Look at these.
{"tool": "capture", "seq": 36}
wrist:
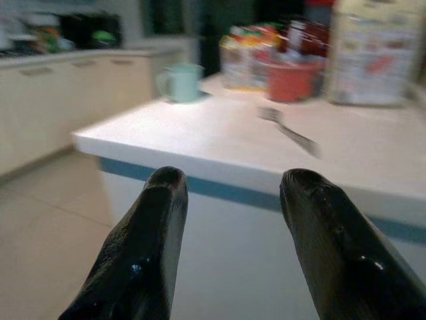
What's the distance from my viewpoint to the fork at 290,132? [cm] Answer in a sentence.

It's about 42.3 cm away.

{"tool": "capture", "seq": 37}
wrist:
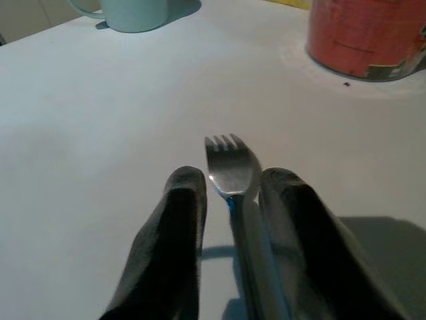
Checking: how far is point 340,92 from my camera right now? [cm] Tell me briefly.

Roughly 21.7 cm.

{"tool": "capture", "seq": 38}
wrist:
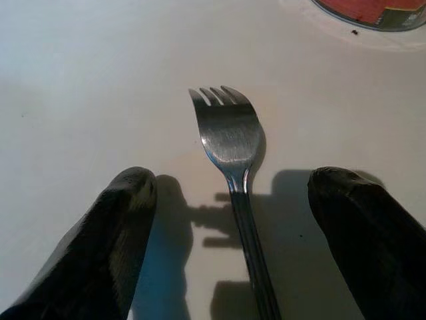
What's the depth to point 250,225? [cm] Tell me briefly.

Maybe 10.2 cm.

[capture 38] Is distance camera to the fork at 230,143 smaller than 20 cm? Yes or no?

Yes

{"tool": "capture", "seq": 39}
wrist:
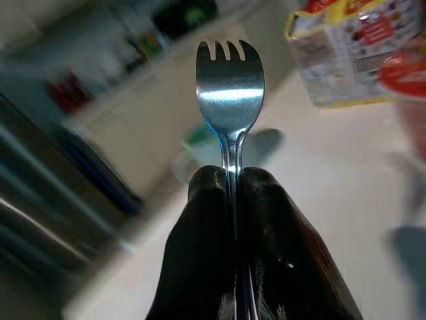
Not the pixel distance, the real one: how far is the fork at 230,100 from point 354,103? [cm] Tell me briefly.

Approximately 27.8 cm.

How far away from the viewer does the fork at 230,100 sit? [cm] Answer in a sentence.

I'd say 11.1 cm.

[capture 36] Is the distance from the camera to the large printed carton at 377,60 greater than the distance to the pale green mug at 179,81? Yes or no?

No

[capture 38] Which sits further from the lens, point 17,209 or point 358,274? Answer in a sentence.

The farther one is point 17,209.

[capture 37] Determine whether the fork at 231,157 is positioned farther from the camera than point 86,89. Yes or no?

No

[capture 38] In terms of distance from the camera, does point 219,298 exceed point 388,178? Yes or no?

No

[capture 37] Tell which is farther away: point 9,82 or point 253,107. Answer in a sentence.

My answer is point 9,82.

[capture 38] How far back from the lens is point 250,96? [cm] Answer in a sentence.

I'd say 13.9 cm.

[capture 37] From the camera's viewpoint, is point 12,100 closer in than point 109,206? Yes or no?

No

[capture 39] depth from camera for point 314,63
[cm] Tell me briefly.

Maybe 32.6 cm.

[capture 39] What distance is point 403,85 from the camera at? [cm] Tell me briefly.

21.5 cm, roughly.

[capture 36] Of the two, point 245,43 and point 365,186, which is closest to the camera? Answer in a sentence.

It looks like point 365,186 is nearer.

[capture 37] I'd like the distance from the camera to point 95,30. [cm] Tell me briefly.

Estimated at 30.5 cm.

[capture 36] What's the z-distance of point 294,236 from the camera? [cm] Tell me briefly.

Roughly 9.4 cm.

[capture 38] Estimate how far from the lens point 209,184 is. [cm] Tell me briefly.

11.2 cm from the camera.

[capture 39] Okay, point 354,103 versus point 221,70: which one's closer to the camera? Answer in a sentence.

The closer one is point 221,70.

